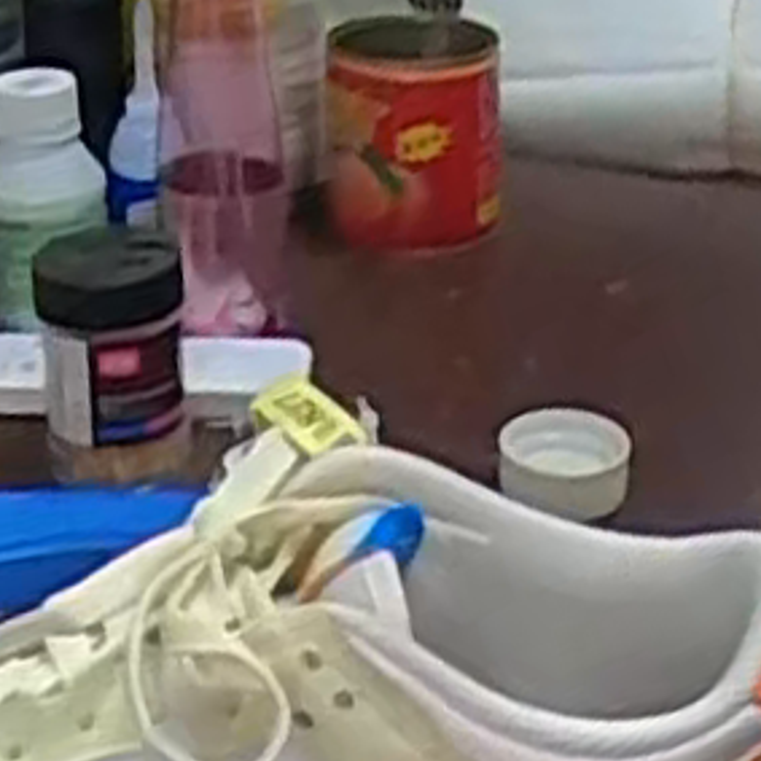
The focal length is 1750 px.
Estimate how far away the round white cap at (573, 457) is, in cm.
54.6
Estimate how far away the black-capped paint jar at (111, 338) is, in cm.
54.9
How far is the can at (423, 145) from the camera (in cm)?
74.5
